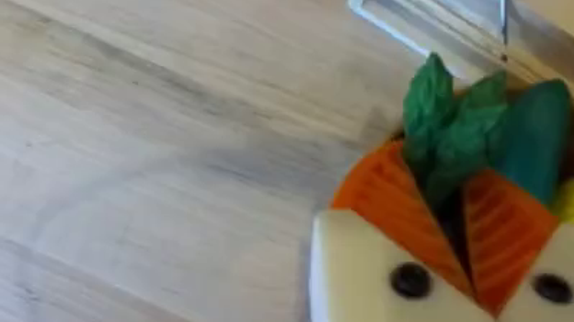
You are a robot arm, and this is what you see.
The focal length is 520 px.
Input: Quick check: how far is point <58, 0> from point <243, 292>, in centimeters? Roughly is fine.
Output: Somewhere around 24 centimeters.
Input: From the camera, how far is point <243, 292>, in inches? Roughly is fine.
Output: Roughly 13 inches.
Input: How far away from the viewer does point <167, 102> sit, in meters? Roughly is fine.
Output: Its depth is about 0.36 meters.
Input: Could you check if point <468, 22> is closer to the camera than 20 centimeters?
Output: No.
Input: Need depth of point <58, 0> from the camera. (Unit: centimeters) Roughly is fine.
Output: About 37 centimeters.
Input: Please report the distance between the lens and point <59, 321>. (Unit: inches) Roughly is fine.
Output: Depth: 13 inches.
